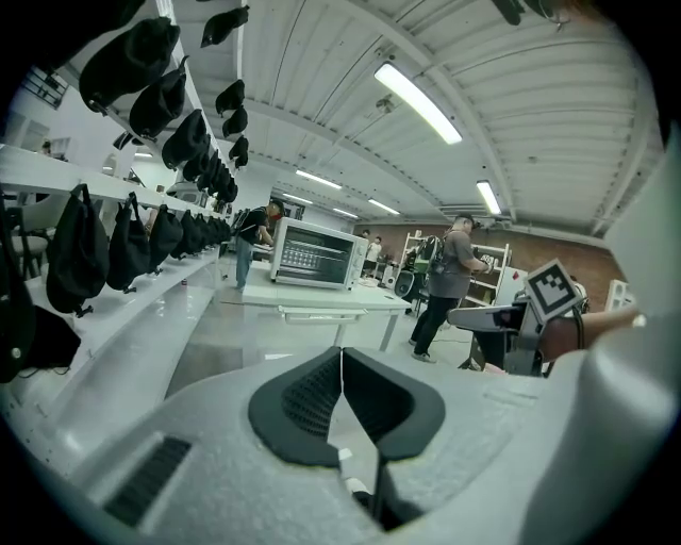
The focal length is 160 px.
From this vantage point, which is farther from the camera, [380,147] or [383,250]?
[383,250]

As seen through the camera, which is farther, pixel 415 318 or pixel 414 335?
pixel 415 318

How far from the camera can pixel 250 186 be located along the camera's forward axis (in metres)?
3.828

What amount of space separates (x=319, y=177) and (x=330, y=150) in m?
0.754

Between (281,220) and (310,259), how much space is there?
0.671 ft

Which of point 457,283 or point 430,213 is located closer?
point 457,283

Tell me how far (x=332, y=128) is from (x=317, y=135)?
0.964 feet

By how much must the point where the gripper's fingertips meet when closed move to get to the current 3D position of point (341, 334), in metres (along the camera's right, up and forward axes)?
(-0.005, -0.512, 1.220)

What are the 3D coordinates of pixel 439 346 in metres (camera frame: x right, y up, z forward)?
(1.343, -1.045, 1.853)

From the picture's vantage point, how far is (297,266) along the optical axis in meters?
0.681

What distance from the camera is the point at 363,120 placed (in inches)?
73.49

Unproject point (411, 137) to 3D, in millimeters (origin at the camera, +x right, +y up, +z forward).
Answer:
(1093, 2045, 1960)

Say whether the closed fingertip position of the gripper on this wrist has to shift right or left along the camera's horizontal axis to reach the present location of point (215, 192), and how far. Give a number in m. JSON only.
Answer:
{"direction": "left", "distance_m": 0.966}

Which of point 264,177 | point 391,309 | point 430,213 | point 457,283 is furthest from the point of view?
point 430,213

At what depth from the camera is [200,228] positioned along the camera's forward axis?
777 millimetres

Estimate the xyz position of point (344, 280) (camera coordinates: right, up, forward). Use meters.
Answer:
(0.017, -0.054, 0.784)

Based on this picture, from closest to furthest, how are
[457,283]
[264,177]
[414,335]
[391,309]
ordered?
1. [391,309]
2. [457,283]
3. [414,335]
4. [264,177]

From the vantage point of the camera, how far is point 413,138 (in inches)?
77.51

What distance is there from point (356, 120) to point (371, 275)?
14.667 feet

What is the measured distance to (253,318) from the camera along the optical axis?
48.9 centimetres

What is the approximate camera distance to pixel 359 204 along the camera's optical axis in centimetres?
496.7

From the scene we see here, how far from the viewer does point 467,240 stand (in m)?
1.233

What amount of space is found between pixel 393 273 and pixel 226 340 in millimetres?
4885

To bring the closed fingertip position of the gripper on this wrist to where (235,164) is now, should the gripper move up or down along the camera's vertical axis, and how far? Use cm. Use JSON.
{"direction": "up", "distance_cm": 116.0}

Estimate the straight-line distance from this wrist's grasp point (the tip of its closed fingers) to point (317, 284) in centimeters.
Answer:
62.8

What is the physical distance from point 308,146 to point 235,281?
9.916ft

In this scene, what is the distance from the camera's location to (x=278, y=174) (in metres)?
3.997
